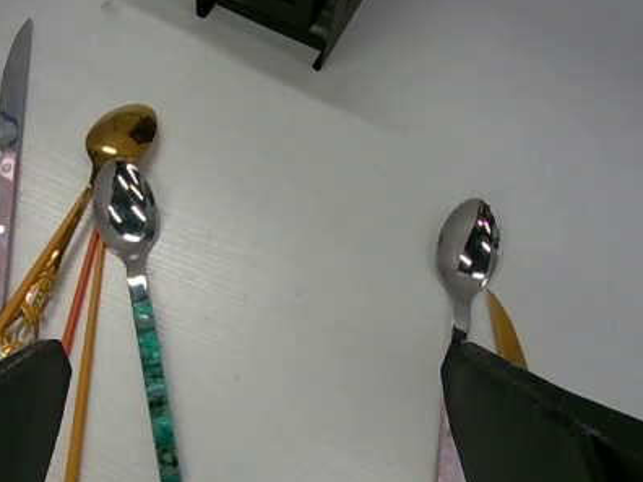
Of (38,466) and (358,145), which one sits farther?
(358,145)

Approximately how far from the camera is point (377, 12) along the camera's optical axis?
0.522 metres

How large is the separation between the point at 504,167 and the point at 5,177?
13.84 inches

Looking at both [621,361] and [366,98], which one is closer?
[621,361]

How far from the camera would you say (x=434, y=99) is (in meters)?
0.496

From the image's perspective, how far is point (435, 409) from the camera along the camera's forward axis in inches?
15.86

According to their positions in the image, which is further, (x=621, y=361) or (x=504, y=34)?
(x=504, y=34)

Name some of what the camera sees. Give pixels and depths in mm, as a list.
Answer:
- pink-handled knife [5, 187]: 414 mm
- silver spoon [465, 244]: 425 mm
- gold spoon [120, 135]: 433 mm
- teal-handled spoon [143, 317]: 387 mm

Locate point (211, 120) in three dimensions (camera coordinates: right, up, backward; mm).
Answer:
(-80, 87, -460)

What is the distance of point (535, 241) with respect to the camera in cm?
46.0

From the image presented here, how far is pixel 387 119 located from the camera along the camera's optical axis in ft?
1.583

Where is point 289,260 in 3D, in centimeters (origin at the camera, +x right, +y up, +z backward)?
(-2.2, -1.3, -42.7)

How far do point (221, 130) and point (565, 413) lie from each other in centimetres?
39.0

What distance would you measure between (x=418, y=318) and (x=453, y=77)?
19.8cm

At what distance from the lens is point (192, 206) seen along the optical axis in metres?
0.432

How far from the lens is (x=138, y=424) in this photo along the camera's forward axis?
371 mm

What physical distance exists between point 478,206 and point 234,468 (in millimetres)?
227

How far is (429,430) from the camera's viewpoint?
1.303ft
